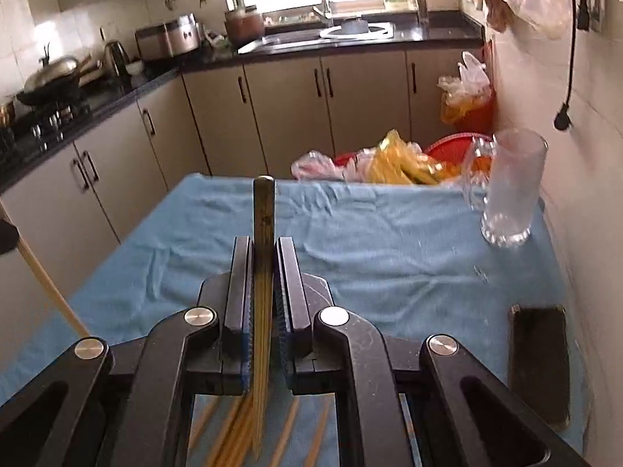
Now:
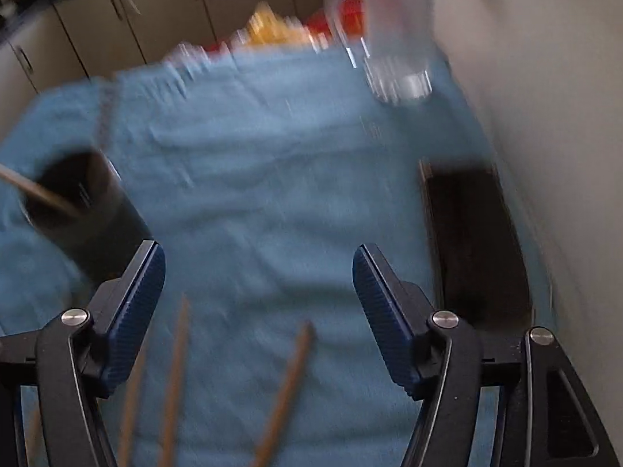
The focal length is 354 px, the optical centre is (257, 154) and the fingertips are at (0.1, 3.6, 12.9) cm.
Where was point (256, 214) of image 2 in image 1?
[388, 326]
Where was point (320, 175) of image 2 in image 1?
[438, 302]
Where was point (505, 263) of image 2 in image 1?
[556, 379]
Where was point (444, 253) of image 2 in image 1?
[516, 369]
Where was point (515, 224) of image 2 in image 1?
[569, 352]
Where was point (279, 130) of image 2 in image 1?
[409, 258]
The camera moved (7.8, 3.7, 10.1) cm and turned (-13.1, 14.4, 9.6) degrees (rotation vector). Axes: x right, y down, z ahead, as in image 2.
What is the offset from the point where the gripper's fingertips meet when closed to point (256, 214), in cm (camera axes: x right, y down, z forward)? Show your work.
Same point in image 1: (388, 326)
Lens distortion: too large to triangulate
Depth by eye ≈ 31.0 cm
Right of the camera = (x − centre x) × depth ÷ focal length = (256 − 257) × 31.0 ÷ 354 = -0.1 cm
Down from the camera = (y − centre y) × depth ÷ focal length = (214 − 154) × 31.0 ÷ 354 = 5.3 cm
From the fingertips = (right, down, depth) − fingertips = (-0.1, 5.3, 31.0) − (0.1, 3.6, 12.9) = (-0.2, 1.7, 18.1) cm
Between the fingers? no
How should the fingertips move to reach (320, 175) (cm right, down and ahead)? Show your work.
Same point in image 1: (438, 302)
Lens distortion: too large to triangulate
Depth by eye ≈ 32.8 cm
Right of the camera = (x − centre x) × depth ÷ focal length = (320 − 257) × 32.8 ÷ 354 = 5.8 cm
Down from the camera = (y − centre y) × depth ÷ focal length = (175 − 154) × 32.8 ÷ 354 = 1.9 cm
From the fingertips = (right, down, depth) − fingertips = (5.8, 1.9, 32.8) − (0.1, 3.6, 12.9) = (5.7, -1.7, 19.9) cm
Between the fingers? no
